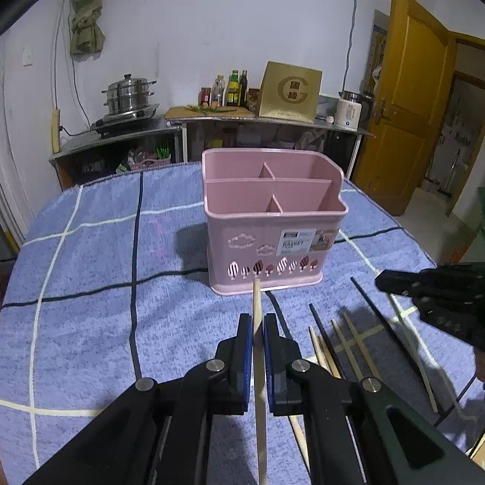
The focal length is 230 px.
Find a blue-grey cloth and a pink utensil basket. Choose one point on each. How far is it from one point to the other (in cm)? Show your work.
Blue-grey cloth: at (76, 351), depth ~ 18.1 cm
Pink utensil basket: at (266, 243), depth ~ 22.9 cm
Gap in the image plane ~ 24.4 cm
Depth gap = 22.9 - 18.1 = 4.8 cm
Distance = sqrt(gap in the image plane**2 + depth gap**2) = sqrt(24.4**2 + 4.8**2) = 24.9 cm
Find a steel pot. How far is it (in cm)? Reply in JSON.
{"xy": [126, 95], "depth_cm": 77.9}
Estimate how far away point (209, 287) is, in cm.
27.0
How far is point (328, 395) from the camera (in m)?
0.063
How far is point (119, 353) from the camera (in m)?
0.192
